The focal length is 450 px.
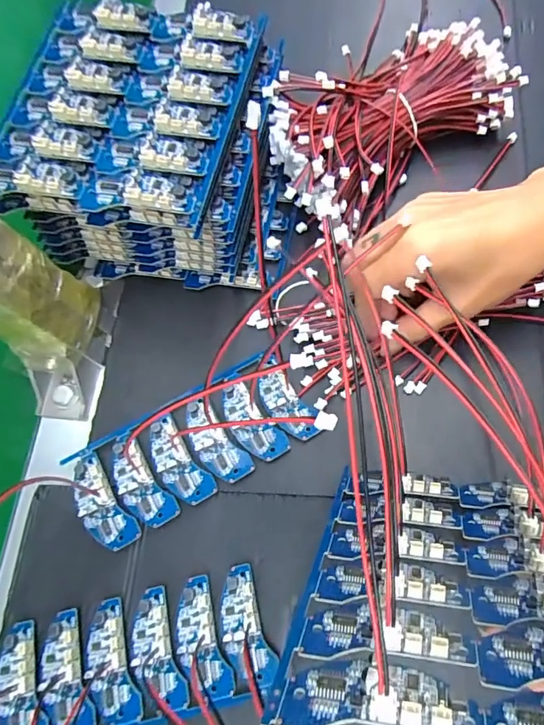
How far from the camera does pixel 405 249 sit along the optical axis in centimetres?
23.7

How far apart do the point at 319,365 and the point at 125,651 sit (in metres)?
0.20

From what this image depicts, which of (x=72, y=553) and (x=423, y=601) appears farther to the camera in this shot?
(x=72, y=553)

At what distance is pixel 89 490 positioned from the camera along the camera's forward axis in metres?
0.30

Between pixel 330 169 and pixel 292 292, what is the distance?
0.09 metres

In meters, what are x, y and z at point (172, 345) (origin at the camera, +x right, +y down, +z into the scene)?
(-0.069, -0.010, 0.348)

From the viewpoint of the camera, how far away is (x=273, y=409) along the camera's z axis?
295 mm

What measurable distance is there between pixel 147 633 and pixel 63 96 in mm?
323

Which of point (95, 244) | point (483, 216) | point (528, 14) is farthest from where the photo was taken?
point (528, 14)

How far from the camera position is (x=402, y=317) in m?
0.28

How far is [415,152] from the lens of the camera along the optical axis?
0.35m

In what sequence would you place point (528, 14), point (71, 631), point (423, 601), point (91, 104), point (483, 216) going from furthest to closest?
point (528, 14)
point (91, 104)
point (71, 631)
point (483, 216)
point (423, 601)

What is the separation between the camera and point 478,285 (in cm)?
23.7

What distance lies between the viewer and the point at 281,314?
32.2cm

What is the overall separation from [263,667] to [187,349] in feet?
0.70

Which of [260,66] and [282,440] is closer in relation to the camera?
[282,440]

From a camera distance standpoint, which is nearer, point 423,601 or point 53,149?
point 423,601

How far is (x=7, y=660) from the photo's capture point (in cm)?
27.4

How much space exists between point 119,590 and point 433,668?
0.20 metres

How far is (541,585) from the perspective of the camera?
163 millimetres

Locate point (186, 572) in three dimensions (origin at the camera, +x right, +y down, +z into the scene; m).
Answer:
(-0.049, 0.128, 0.274)

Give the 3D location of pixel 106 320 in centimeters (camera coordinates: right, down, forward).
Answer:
(-11.2, -2.7, 34.4)

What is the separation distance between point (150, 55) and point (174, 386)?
0.21m
